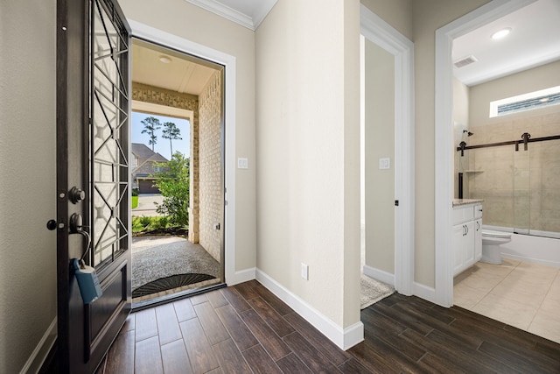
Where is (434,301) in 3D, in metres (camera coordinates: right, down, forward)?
(1.36, 1.01, 1.94)

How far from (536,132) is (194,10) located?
534cm

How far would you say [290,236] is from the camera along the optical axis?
1930 millimetres

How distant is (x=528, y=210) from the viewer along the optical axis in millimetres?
3617

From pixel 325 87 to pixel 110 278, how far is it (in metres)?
1.87

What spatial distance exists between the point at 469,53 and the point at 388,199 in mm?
2997

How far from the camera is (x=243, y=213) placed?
94.5 inches

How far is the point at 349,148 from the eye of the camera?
1423 millimetres

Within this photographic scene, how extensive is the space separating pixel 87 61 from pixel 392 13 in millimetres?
2352

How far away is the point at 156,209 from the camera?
4938 millimetres

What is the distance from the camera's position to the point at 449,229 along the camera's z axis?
1.90 m

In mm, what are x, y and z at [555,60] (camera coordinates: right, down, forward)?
(4346, -1990, 3486)

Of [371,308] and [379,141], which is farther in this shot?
[379,141]

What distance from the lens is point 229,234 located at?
2312 millimetres

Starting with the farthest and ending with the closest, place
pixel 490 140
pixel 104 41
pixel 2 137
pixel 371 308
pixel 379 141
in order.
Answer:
pixel 490 140 → pixel 379 141 → pixel 371 308 → pixel 104 41 → pixel 2 137

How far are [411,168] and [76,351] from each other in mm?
2600

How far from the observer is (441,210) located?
192 cm

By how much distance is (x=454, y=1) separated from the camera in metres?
1.87

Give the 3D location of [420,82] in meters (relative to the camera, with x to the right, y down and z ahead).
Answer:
(1.30, -0.97, 2.05)

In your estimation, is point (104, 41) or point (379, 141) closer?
point (104, 41)

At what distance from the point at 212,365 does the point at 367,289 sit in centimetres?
156

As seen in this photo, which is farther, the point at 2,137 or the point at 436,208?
the point at 436,208

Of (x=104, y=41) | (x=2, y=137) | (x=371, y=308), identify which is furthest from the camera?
(x=371, y=308)
